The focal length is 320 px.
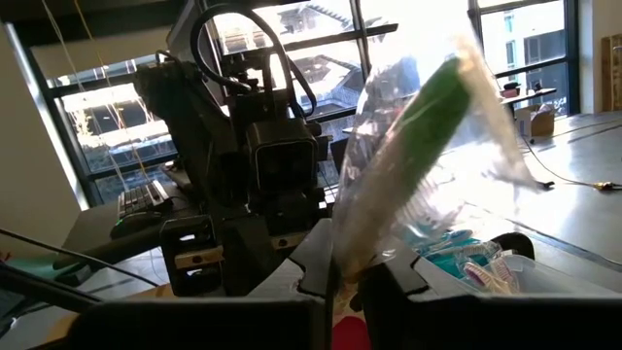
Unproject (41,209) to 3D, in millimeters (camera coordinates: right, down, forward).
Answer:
(-2477, 314, 2797)

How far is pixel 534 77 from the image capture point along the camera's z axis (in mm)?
4123

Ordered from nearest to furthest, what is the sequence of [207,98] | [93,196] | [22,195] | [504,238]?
[207,98] → [504,238] → [22,195] → [93,196]

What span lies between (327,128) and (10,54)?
113.67 inches

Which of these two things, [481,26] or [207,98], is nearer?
[207,98]

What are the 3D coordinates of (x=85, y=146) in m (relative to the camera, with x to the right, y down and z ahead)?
(-2.257, -0.274, 3.032)

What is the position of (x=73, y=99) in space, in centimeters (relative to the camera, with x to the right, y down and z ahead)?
(-229.8, -70.5, 293.7)

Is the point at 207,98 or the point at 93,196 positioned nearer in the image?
the point at 207,98

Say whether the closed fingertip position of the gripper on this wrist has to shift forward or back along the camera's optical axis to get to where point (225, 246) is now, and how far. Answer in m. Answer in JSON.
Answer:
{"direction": "forward", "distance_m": 0.107}

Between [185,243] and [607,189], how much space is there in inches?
120.19

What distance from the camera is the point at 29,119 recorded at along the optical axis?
2696 mm

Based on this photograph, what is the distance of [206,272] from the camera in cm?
23.3

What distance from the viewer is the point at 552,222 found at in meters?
2.076

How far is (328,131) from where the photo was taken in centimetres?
360.4

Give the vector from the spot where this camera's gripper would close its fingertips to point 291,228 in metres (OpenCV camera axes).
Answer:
(-0.030, 0.022, 0.128)

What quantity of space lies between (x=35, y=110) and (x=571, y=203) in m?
4.356

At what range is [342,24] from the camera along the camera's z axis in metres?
3.420

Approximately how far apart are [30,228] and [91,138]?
3.106ft

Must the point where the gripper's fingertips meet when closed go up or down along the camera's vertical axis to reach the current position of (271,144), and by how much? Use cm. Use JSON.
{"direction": "up", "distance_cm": 4.0}

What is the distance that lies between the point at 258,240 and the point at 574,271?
6.617ft

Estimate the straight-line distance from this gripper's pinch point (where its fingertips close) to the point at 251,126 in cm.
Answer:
15.4

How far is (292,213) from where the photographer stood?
0.239 metres

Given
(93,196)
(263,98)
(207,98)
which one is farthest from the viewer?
(93,196)

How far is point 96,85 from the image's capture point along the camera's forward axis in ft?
9.593

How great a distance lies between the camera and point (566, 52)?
4.179 m

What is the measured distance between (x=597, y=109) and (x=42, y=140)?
21.055 feet

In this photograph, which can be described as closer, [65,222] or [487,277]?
[487,277]
